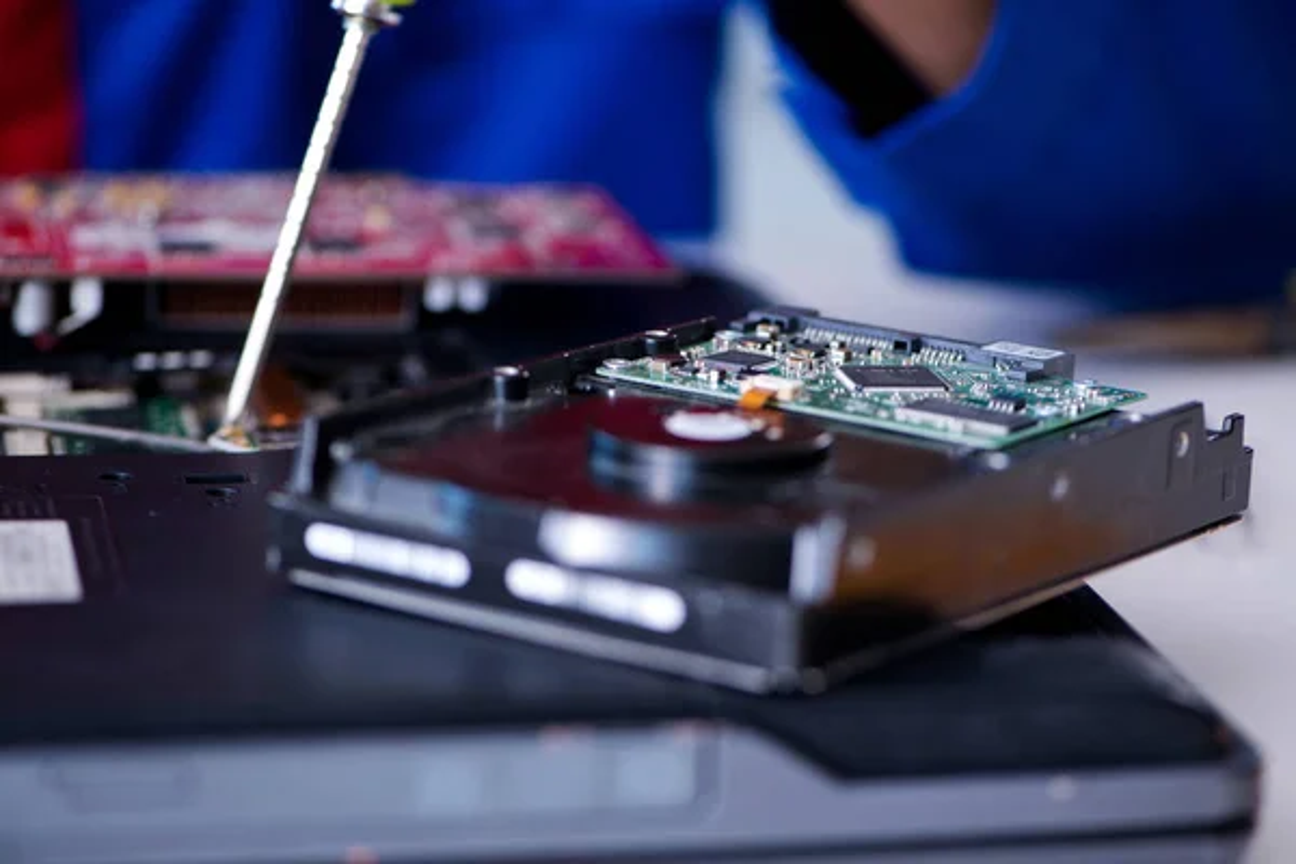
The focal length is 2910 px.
Estimate the physical length of the hard drive metal casing at x=737, y=532 from the picture.
It comes to about 153 mm.
Which is closer to where the photo was taken from, the hard drive metal casing at x=737, y=532 or the metal shaft of screwdriver at x=297, y=214?
I'd say the hard drive metal casing.
Which is bigger in real life, the green circuit board at x=880, y=387 or the black electronic chip at x=966, y=417?
The green circuit board comes out bigger.
need distance the black electronic chip at x=966, y=417 to the hard drive metal casing at x=737, y=532
Close to 69 mm.
